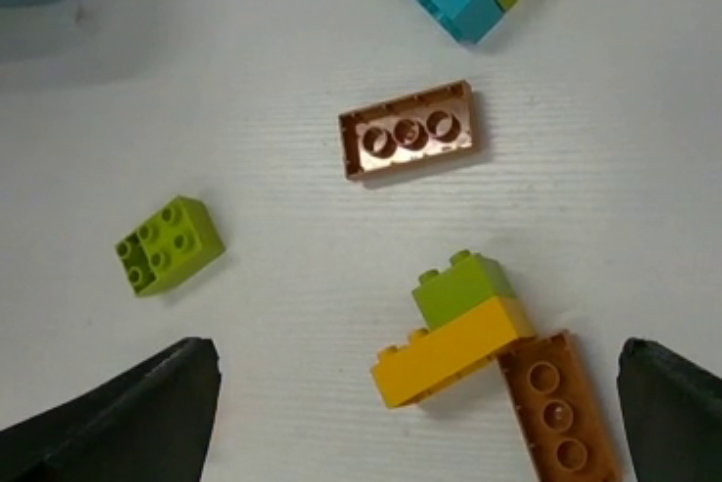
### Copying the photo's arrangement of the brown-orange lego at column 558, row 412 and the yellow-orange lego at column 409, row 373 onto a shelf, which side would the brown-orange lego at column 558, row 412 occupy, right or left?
Right

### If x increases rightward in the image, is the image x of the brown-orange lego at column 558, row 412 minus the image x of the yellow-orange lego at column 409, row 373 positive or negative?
Positive

